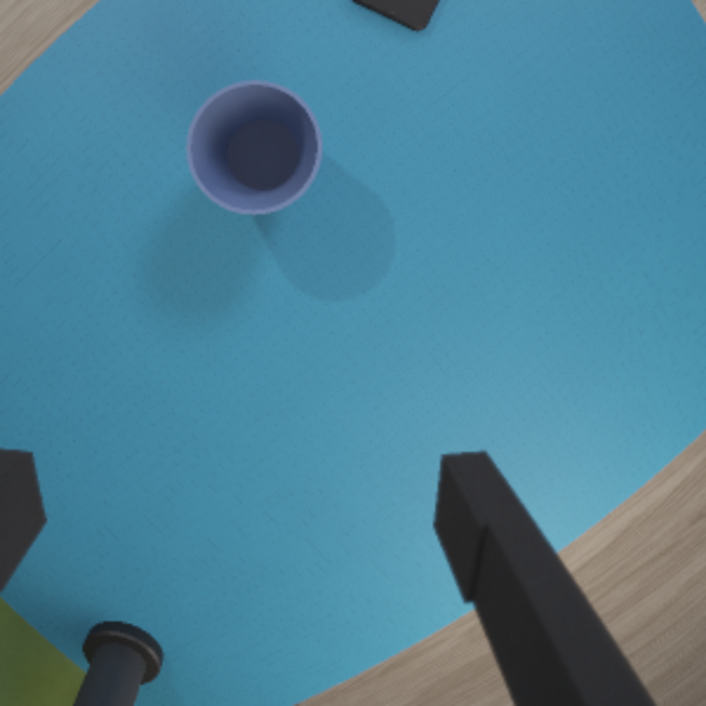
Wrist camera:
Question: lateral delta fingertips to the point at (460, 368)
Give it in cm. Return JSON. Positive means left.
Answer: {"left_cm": -15.6}

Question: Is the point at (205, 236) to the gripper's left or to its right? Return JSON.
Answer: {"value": "left"}

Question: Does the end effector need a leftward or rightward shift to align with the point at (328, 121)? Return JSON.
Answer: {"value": "right"}

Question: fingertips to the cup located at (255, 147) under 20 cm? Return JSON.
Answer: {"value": false}

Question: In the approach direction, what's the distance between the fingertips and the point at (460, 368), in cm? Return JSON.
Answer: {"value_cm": 35.7}

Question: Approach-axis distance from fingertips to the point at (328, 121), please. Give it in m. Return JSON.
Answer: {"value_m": 0.363}

